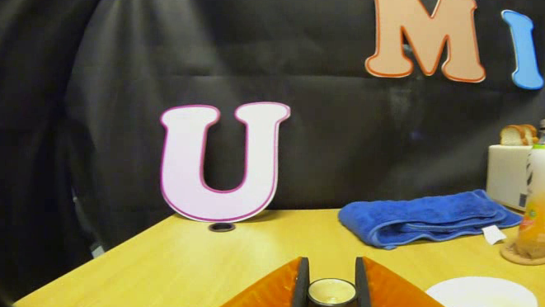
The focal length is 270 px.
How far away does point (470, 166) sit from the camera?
554mm

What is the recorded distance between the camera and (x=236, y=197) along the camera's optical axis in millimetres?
572

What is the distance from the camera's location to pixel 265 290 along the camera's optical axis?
11.5cm

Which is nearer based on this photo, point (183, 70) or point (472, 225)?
point (472, 225)

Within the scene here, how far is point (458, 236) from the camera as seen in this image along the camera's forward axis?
0.343 metres

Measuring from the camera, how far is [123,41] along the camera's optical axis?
1.980 feet

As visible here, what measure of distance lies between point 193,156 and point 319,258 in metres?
0.381

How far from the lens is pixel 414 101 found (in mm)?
552

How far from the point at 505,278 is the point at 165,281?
1.350 feet

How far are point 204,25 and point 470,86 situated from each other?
71.8cm

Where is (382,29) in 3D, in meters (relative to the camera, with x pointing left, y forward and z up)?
(-0.246, 0.523, 0.338)

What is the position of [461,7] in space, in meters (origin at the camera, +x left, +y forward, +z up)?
(-0.482, 0.470, 0.458)

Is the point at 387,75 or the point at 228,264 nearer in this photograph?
the point at 228,264

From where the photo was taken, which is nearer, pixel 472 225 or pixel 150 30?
pixel 472 225

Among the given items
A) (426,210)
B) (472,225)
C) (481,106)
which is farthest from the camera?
(481,106)

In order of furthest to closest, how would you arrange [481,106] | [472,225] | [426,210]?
[481,106]
[426,210]
[472,225]

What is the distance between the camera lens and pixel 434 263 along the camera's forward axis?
0.275 meters

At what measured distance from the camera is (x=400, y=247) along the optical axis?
347 millimetres

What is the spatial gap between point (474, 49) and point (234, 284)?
779 mm

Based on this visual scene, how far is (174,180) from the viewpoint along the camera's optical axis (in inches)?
22.97

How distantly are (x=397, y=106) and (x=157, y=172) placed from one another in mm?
628

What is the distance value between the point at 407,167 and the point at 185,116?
1.842 feet

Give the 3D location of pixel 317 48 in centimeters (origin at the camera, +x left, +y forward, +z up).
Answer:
(-9.5, 55.8, 27.5)
